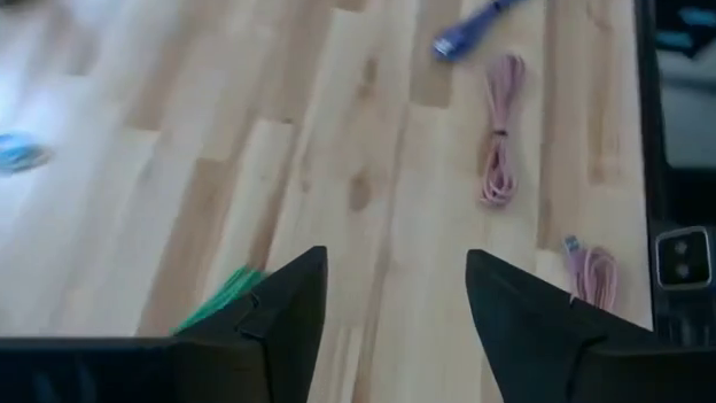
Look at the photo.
range to point (461, 370) (centimetres) = 28.2
viewer distance to point (507, 288) (centimetres) = 7.9
point (84, 238) camera depth (centimetres) = 31.6
point (391, 342) depth value (centimetres) = 28.9
point (103, 285) depth from viewpoint (centimetres) = 30.3
line length point (422, 134) to point (507, 288) (centimetres) = 28.5
point (422, 134) z-depth (centimetres) = 35.0
point (46, 263) camera depth (centimetres) = 30.8
